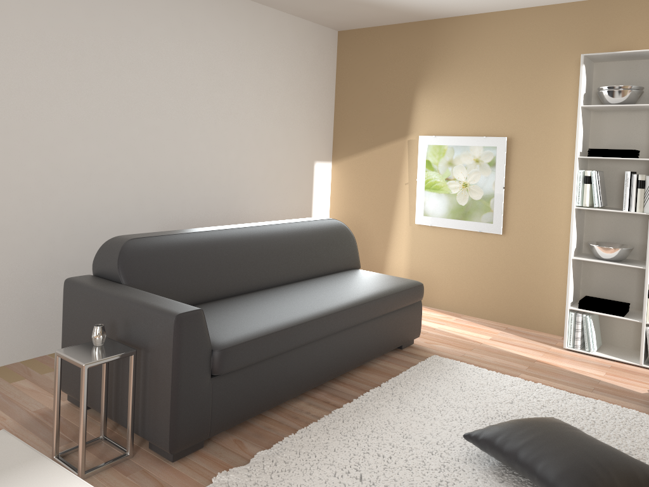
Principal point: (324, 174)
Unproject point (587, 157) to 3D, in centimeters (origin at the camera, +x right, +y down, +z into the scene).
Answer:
(188, -12, 399)

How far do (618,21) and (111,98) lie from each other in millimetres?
3714

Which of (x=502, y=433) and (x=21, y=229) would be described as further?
(x=21, y=229)

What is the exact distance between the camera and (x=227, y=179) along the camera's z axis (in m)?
4.65

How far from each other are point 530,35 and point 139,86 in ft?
10.2

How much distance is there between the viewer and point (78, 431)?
259 centimetres

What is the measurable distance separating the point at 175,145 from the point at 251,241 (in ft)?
3.66

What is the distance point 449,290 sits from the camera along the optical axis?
4985 mm

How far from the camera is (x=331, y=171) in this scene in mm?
5785

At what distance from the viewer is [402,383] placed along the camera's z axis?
10.6 ft

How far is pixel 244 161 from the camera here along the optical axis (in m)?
4.80

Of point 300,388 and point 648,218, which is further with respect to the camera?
point 648,218

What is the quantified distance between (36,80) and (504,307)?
3891 mm

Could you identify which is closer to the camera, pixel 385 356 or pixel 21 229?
pixel 21 229

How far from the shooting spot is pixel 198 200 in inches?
174

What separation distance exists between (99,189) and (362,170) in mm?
2616

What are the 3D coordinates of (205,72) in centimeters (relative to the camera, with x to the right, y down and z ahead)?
(-94, -80, 440)

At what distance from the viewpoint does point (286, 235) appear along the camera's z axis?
152 inches

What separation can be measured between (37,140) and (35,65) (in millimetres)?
451

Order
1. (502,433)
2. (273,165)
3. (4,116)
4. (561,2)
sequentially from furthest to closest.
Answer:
1. (273,165)
2. (561,2)
3. (4,116)
4. (502,433)

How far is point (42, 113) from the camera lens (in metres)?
3.41

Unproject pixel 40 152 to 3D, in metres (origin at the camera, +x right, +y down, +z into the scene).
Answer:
(-1.74, -0.13, 3.42)

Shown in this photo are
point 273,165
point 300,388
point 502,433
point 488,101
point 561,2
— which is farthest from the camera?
point 273,165
